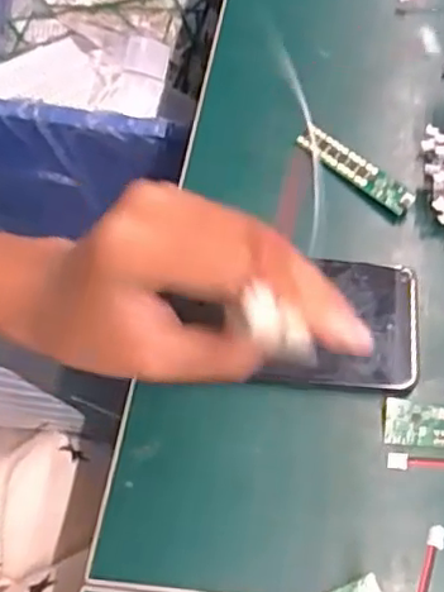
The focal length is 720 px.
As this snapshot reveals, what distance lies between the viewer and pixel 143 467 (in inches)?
14.13

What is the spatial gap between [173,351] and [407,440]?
16.4 cm

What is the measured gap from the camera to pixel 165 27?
864mm

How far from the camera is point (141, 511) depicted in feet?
1.16

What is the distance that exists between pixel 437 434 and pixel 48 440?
27.4 centimetres

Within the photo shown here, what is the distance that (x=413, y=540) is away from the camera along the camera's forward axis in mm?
343

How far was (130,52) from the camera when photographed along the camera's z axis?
2.714ft

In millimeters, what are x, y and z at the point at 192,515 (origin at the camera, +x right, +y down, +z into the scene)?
(-12, 101, 350)

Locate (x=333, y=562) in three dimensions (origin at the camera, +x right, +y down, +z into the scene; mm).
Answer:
(53, 122, 339)

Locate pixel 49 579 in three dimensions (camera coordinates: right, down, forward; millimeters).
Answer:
(-96, 163, 454)

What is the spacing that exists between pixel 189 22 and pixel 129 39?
0.263 feet

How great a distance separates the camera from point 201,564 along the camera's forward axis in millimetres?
343

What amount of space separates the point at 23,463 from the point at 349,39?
0.36 meters

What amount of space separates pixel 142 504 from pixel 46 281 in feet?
0.41

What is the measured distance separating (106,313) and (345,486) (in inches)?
6.32

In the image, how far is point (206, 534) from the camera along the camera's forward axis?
13.64 inches

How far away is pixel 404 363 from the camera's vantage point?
370 mm

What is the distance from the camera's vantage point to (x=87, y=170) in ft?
2.15
